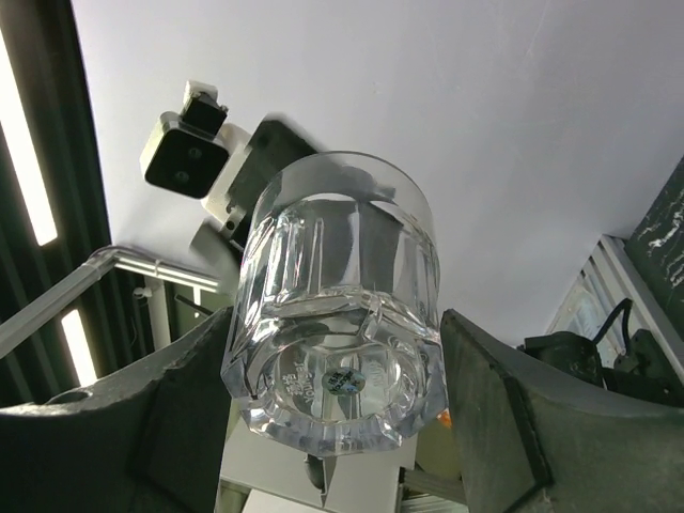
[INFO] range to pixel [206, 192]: 28.2 cm
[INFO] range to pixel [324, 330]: 11.4 cm
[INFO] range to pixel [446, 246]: 75.1 cm
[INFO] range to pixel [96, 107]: 75.4 cm
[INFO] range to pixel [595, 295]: 64.5 cm
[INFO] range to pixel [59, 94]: 194.6 cm
